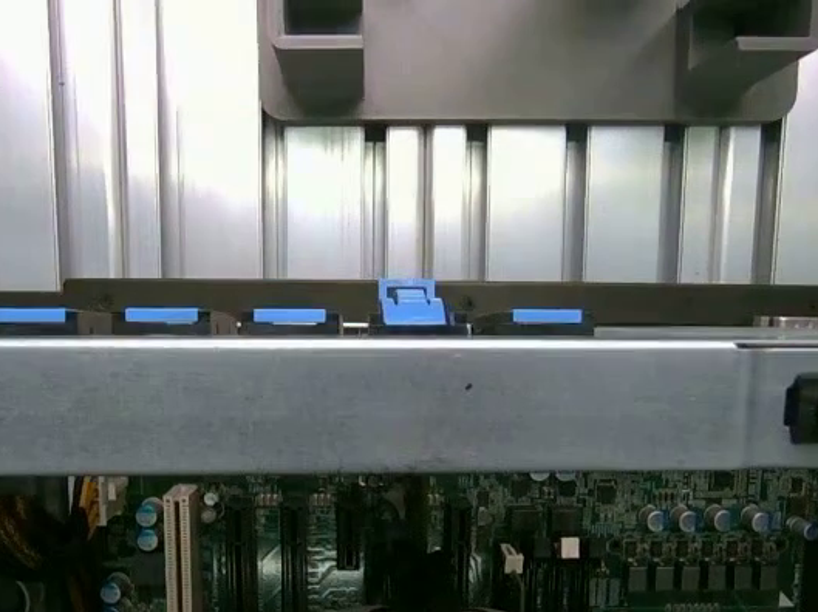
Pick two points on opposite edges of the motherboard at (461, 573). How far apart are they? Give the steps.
Actual span ~ 27.6 cm
Edges: (103, 579), (800, 568)
Span in the image = sqrt((800 - 103)**2 + (579 - 568)**2) = 697 px
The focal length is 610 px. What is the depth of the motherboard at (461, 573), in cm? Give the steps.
Depth = focal length * actual span / span in the image = 610 * 27.6 / 697 = 24.2 cm
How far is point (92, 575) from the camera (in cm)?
22.6
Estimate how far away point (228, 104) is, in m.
0.238
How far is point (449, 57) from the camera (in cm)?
23.7
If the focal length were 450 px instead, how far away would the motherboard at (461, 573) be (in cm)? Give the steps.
Depth = focal length * actual span / span in the image = 450 * 27.6 / 697 = 17.8 cm
